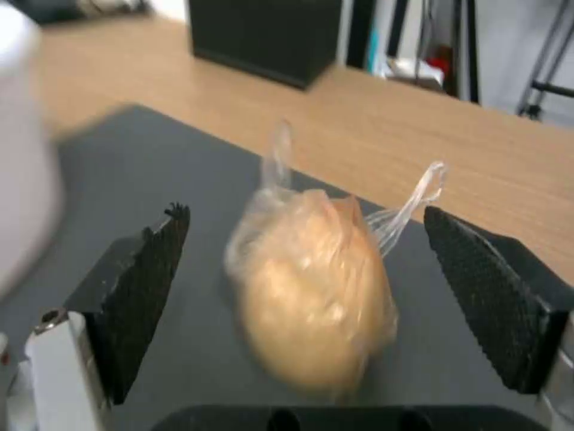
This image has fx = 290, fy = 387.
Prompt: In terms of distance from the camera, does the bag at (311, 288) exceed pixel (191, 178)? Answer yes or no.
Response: No.

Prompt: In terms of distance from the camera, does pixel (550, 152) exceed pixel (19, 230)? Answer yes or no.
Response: Yes.

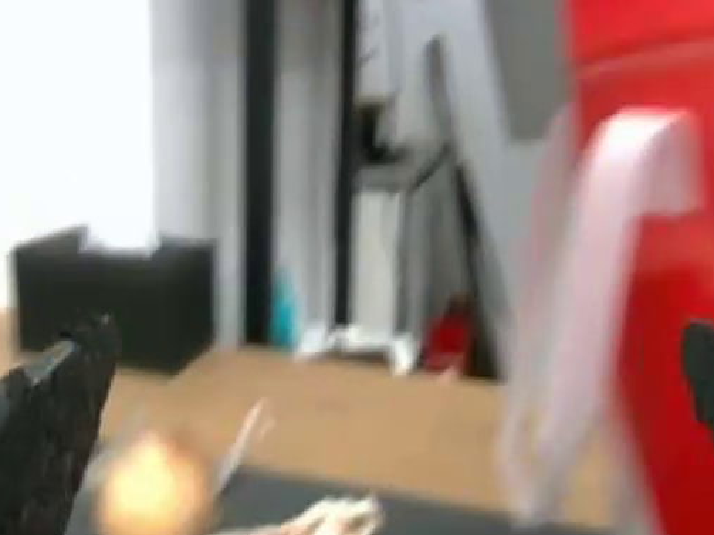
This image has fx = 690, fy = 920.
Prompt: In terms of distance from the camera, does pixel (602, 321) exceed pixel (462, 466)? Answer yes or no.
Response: No.

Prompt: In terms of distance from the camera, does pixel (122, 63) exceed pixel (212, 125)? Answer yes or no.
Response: No.

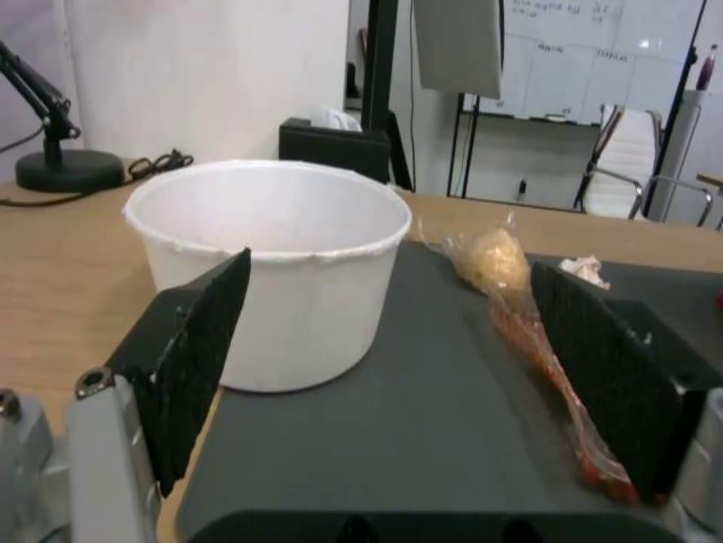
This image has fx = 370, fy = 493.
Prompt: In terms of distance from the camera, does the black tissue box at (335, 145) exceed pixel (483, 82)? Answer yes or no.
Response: No.

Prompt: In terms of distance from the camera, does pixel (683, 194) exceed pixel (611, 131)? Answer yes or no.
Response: Yes.

